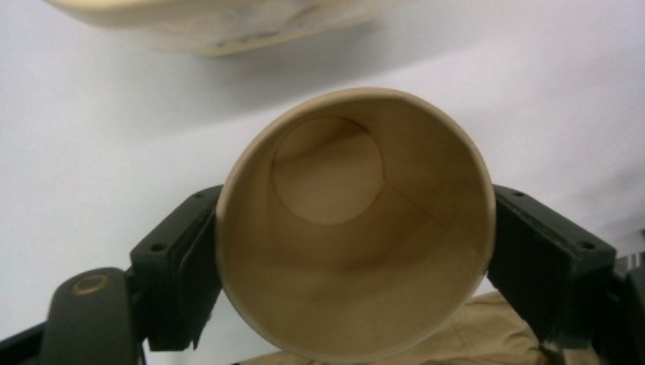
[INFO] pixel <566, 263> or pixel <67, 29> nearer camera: pixel <566, 263>
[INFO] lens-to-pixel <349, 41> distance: 24 cm
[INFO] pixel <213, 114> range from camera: 24 cm
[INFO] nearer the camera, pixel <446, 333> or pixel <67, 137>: pixel <67, 137>
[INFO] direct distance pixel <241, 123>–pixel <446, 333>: 33 cm
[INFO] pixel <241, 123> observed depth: 24 cm
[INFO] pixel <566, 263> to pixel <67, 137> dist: 28 cm
